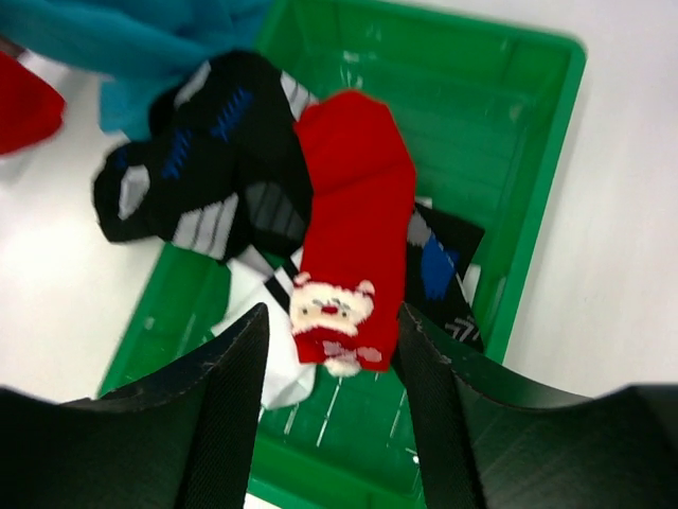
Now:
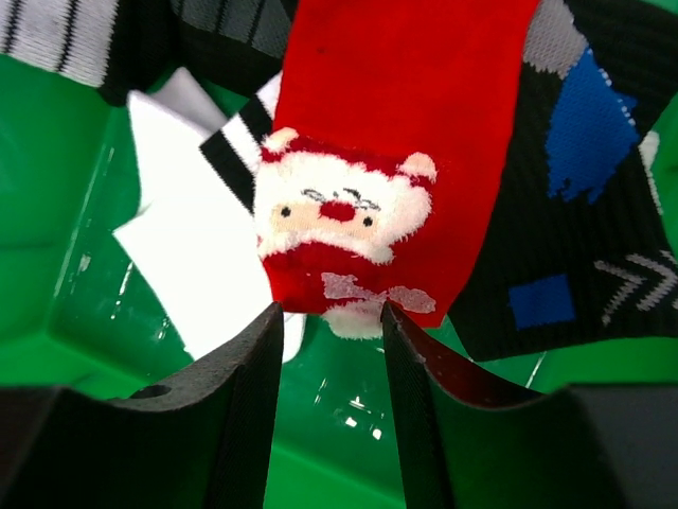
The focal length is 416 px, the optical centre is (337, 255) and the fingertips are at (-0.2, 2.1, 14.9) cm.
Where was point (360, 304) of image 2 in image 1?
[343, 357]
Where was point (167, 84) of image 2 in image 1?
[246, 254]
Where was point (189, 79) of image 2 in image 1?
[255, 251]
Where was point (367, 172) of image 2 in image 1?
[342, 290]
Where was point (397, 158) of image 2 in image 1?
[356, 283]
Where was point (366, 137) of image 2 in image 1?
[341, 275]
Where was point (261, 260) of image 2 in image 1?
[293, 336]
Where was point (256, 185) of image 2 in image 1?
[291, 300]
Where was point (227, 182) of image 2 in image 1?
[276, 300]
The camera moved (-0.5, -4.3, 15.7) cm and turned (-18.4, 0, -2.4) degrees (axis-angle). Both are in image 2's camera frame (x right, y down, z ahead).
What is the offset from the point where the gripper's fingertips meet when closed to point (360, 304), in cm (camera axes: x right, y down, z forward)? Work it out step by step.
Match in image 1: (343, 357)
Lens distortion: small
Corrected for the turn = (343, 357) rotated by (18.4, 0, 2.4) degrees = (341, 222)
Shift in y = 222 − 304 = -82 px
Pixels from centre = 222 − 255 = -33 px
Depth = (focal length × move down − pixels from centre × move ahead) / shift = (416 × (-4.3) − (-33) × 15.7) / (-82) = (-1788.8 − (-518.1)) / (-82) = -1270.7 / (-82) = 15.5 cm
Right of the camera = (x − centre x) × depth / focal length = (360 − 337) × 15.5 / 416 = 0.9 cm
Down from the camera = (y − centre y) × depth / focal length = (304 − 255) × 15.5 / 416 = 1.8 cm
From the fingertips = (right, down, depth) − fingertips = (0.9, 1.8, 15.5) − (-0.2, 2.1, 14.9) = (1.1, -0.3, 0.6) cm
Between the fingers? maybe
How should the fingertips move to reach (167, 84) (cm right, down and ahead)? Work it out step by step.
Match in image 1: (246, 254)
Lens distortion: small
Corrected for the turn = (246, 254) rotated by (18.4, 0, 2.4) degrees = (244, 111)
Shift in x = 244 − 167 = 77 px
Pixels from centre = 244 − 337 = -93 px
Depth = (focal length × move right − pixels from centre × move ahead) / shift = (416 × (-0.5) − (-93) × 15.7) / 77 = (-208 − (-1460.1)) / 77 = 1252.1 / 77 = 16.3 cm
Right of the camera = (x − centre x) × depth / focal length = (167 − 337) × 16.3 / 416 = -6.7 cm
Down from the camera = (y − centre y) × depth / focal length = (84 − 255) × 16.3 / 416 = -6.7 cm
From the fingertips = (right, down, depth) − fingertips = (-6.7, -6.7, 16.3) − (-0.2, 2.1, 14.9) = (-6.5, -8.8, 1.4) cm
Between the fingers? no
